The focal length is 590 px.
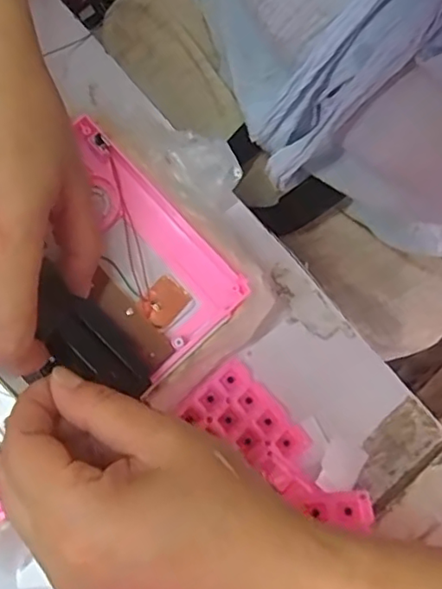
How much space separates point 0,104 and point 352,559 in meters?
0.201

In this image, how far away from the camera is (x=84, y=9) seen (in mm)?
725

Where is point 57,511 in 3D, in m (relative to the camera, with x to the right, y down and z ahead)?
(-0.058, 0.073, 0.210)

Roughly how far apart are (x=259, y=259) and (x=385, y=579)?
0.177m

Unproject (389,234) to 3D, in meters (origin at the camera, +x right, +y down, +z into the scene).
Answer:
(0.103, -0.042, 0.396)

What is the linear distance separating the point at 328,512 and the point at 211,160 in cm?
18.5

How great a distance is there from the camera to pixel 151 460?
0.751ft

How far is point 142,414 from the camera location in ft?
0.790

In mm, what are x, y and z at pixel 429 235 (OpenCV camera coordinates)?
(126, -41, 397)

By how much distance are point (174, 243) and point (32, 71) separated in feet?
0.437

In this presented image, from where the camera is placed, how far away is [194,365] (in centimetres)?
30.4

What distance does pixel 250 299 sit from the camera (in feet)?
1.026

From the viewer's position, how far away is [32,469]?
0.218m

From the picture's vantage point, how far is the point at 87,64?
0.361 metres

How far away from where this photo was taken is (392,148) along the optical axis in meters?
0.299

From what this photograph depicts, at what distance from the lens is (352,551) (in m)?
0.227

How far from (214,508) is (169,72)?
0.318 meters
